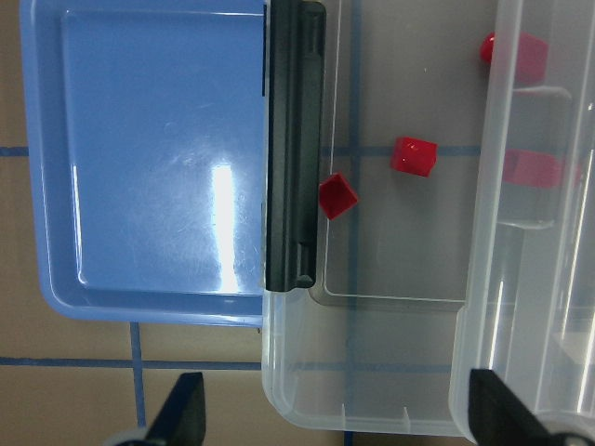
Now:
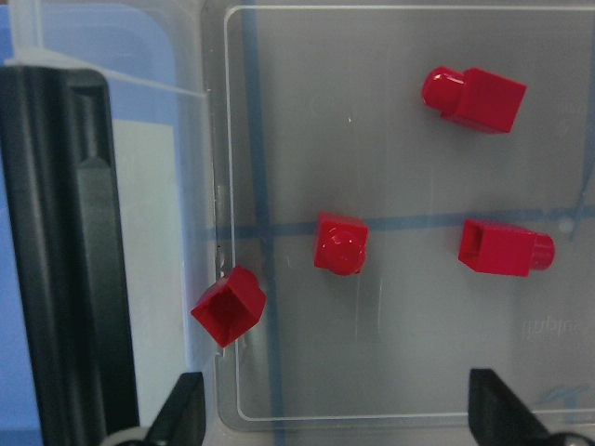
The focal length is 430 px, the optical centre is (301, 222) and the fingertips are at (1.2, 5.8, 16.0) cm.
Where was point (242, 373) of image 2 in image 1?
[329, 256]
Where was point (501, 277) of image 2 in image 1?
[529, 188]
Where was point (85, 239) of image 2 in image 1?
[302, 112]
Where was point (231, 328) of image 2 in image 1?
[334, 208]
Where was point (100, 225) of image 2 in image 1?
[311, 102]
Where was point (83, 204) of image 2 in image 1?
[304, 84]
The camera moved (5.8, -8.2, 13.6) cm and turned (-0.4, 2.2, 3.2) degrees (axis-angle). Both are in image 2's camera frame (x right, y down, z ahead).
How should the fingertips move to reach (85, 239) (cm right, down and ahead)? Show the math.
Same point in image 1: (302, 112)
Lens distortion: small
Corrected for the turn = (302, 112) rotated by (0.4, -2.2, -3.2) degrees = (279, 109)
Disparity in x = 279 - 85 = 194 px
Pixels from centre = 279 - 301 = -22 px
Depth = (focal length * move right - pixels from centre * move ahead) / disparity = (430 * 5.8 - (-22) * 13.6) / 194 = (2494 - (-299.2)) / 194 = 2793.2 / 194 = 14.4 cm
Right of the camera = (x - centre x) * depth / focal length = (85 - 301) * 14.4 / 430 = -7.2 cm
Down from the camera = (y - centre y) * depth / focal length = (239 - 222) * 14.4 / 430 = 0.6 cm
Offset = (right, down, depth) - fingertips = (-7.2, 0.6, 14.4) - (1.2, 5.8, 16.0) = (-8.4, -5.2, -1.6) cm
Between the fingers? no
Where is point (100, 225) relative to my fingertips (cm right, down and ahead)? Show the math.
Same point in image 1: (311, 102)
Lens distortion: small
Corrected for the turn = (311, 102) rotated by (0.4, -2.2, -3.2) degrees = (288, 99)
Disparity in x = 288 - 100 = 188 px
Pixels from centre = 288 - 301 = -13 px
Depth = (focal length * move right - pixels from centre * move ahead) / disparity = (430 * 5.8 - (-13) * 13.6) / 188 = (2494 - (-176.8)) / 188 = 2670.8 / 188 = 14.2 cm
Right of the camera = (x - centre x) * depth / focal length = (100 - 301) * 14.2 / 430 = -6.6 cm
Down from the camera = (y - centre y) * depth / focal length = (225 - 222) * 14.2 / 430 = 0.1 cm
Offset = (right, down, depth) - fingertips = (-6.6, 0.1, 14.2) - (1.2, 5.8, 16.0) = (-7.8, -5.7, -1.8) cm
Between the fingers? no
